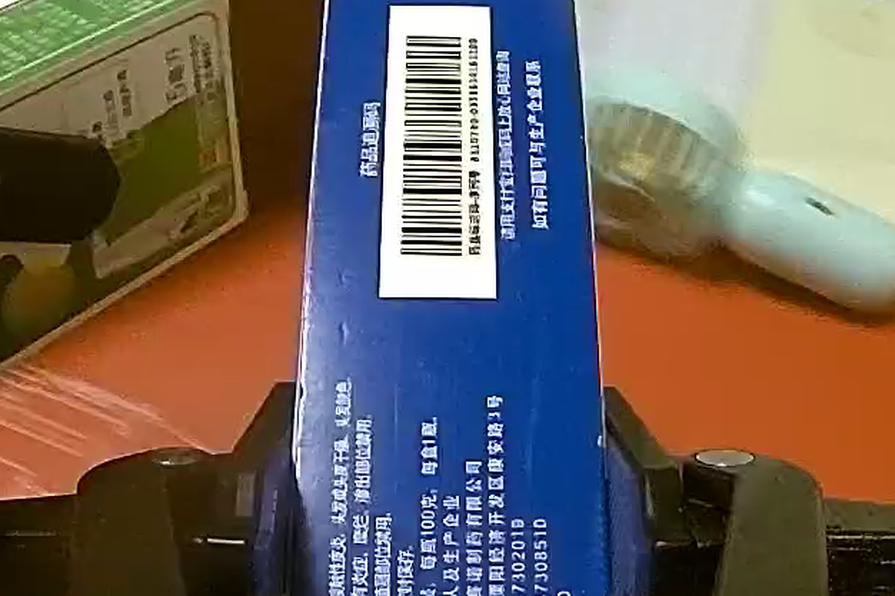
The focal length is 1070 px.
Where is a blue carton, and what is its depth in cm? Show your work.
Pixel: (458, 312)
Edge pixels: (300, 343), (598, 343)
Span in the image = 598 - 300 = 298 px
Physical span: about 3.5 cm
Depth = focal length * physical span / span in the image = 1070 * 3.5 / 298 = 12.6 cm
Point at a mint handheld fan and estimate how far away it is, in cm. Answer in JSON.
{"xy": [751, 212], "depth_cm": 33.8}
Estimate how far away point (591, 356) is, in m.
0.124
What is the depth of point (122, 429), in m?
0.333
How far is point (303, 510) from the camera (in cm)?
11.4
